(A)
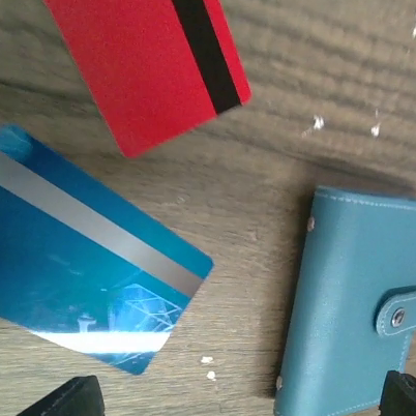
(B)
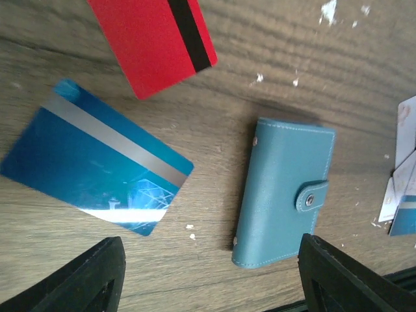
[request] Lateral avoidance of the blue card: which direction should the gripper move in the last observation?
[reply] right
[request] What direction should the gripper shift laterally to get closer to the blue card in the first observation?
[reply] left
